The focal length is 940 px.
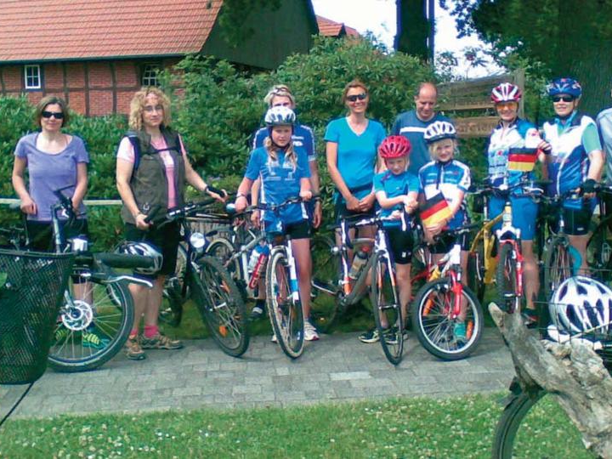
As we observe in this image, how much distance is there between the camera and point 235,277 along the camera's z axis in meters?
7.26

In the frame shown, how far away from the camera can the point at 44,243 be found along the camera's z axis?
694cm

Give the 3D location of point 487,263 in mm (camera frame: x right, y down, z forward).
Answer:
(1435, 272, 7374)

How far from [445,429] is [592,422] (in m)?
2.48

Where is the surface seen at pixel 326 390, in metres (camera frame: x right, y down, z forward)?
(0.13, 1.02, 5.95)

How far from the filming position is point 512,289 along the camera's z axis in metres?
6.75

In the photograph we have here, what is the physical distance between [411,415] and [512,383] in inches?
73.7

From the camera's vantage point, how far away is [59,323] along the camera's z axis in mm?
6212

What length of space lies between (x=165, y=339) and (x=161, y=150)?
1456 millimetres

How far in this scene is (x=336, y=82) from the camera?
900 centimetres

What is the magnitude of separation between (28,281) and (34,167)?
3.78 metres

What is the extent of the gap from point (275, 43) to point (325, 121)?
28.7 m

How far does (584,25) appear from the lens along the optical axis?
47.9 ft

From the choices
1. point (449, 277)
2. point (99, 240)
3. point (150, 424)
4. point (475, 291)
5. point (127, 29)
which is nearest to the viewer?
point (150, 424)

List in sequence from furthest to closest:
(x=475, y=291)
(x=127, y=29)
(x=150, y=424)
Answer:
(x=127, y=29)
(x=475, y=291)
(x=150, y=424)

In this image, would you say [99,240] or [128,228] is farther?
[99,240]

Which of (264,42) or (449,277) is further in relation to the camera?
(264,42)

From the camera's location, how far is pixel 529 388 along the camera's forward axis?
306 centimetres

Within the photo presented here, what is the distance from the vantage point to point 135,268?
3.69 meters

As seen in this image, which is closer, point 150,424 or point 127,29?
point 150,424

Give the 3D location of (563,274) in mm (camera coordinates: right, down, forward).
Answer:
(1848, 326, 6669)

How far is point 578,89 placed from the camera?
274 inches

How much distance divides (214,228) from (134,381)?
2200 millimetres
